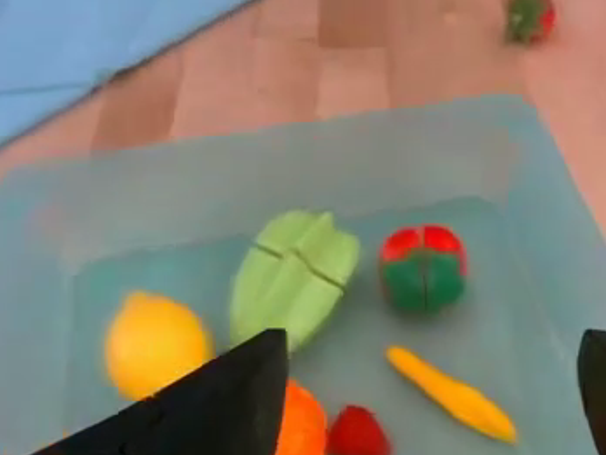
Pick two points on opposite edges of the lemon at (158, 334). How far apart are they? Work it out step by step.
Real size ≈ 4.0 cm
Edge pixels: (105, 365), (194, 314)
Apparent size = √((194 - 105)² + (365 - 314)²) = 103 px
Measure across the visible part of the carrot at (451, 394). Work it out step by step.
Real size ≈ 6.8 cm
Edge pixels: (387, 351), (516, 437)
Apparent size = √((516 - 387)² + (437 - 351)²) = 155 px
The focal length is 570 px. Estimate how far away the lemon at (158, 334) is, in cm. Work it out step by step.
Distance = focal length × real size / apparent size = 570 × 4.0 / 103 = 22.1 cm
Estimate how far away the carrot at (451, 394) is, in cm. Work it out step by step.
Distance = focal length × real size / apparent size = 570 × 6.8 / 155 = 25.0 cm
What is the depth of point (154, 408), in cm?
7.2
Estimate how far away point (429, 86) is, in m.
0.38
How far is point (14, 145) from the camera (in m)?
0.34
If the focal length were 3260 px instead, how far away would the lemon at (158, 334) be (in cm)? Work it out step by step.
Distance = focal length × real size / apparent size = 3260 × 4.0 / 103 = 126.6 cm
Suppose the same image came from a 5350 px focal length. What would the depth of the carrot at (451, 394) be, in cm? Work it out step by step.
Distance = focal length × real size / apparent size = 5350 × 6.8 / 155 = 234.7 cm
